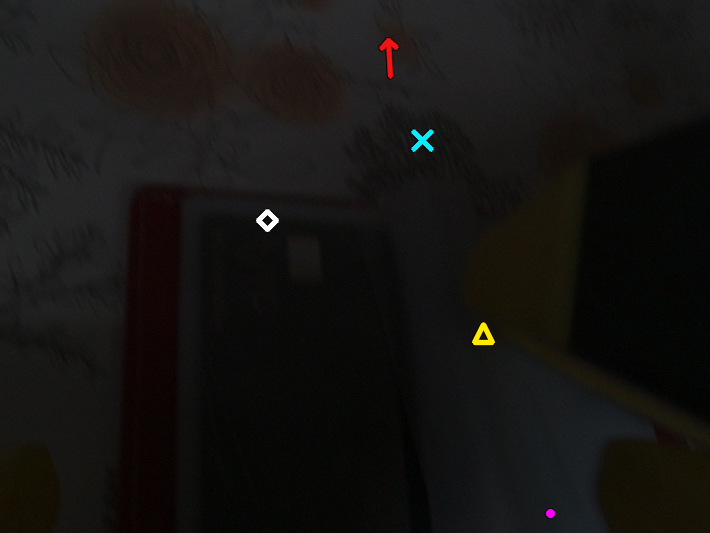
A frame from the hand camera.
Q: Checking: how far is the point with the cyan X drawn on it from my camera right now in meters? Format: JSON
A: {"answer_m": 0.179}
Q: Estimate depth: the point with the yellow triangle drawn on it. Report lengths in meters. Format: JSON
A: {"answer_m": 0.150}
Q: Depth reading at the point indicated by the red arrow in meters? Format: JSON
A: {"answer_m": 0.188}
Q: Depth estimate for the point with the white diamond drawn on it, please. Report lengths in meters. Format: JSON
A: {"answer_m": 0.144}
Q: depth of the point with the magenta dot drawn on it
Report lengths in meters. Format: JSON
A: {"answer_m": 0.145}
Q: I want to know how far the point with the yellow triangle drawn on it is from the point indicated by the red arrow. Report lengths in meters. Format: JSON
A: {"answer_m": 0.104}
